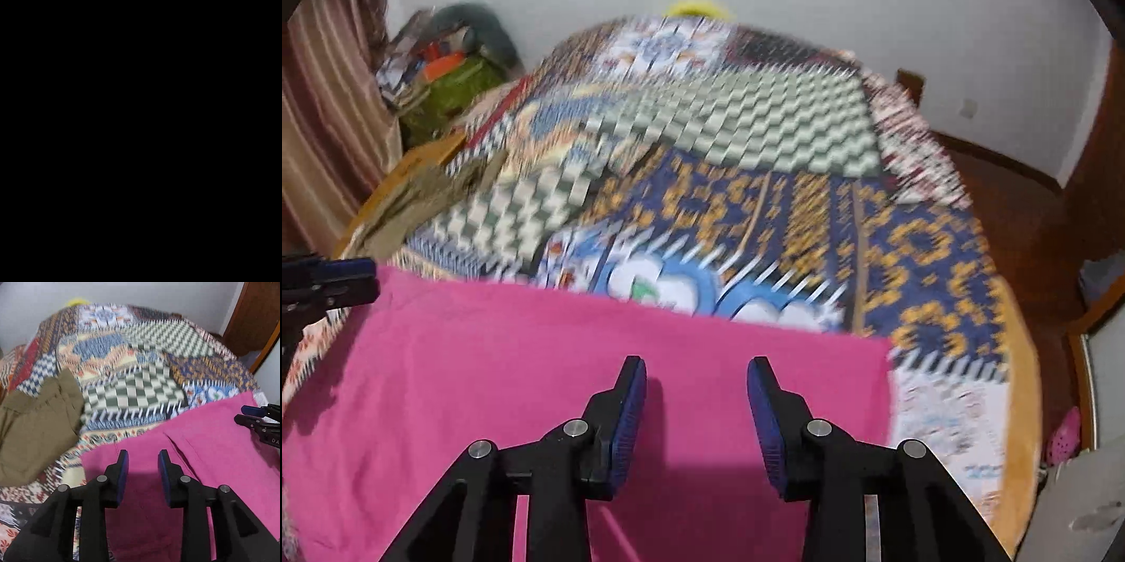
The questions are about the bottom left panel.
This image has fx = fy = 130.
**Question:** Could you figure out which of the spot at (x=123, y=321) and the spot at (x=47, y=456) is farther away?
**Answer:** Probably the spot at (x=123, y=321).

**Question:** Compared with the spot at (x=257, y=441), is the spot at (x=241, y=343) closer to the camera?
**Answer:** no

**Question:** depth of the spot at (x=211, y=467)
**Answer:** Roughly 13.0 cm from the viewpoint.

**Question:** how far away is the spot at (x=89, y=413) from the camera in this shot
**Answer:** That's 19.6 cm.

**Question:** From this vantage point, how far off is the spot at (x=67, y=461)?
**Answer:** 13.8 cm, roughly.

**Question:** Please compute the straight-line distance between the spot at (x=241, y=343) and the spot at (x=47, y=456).
**Answer:** 227.9 cm or so.

**Question:** Could you tell me how far apart the spot at (x=89, y=413) and the spot at (x=123, y=321) really are?
**Answer:** About 36.8 cm.

**Question:** I need the actual distance from the spot at (x=257, y=441) to the spot at (x=67, y=461), not the on-screen one.
**Answer:** My estimate is 28.0 cm.

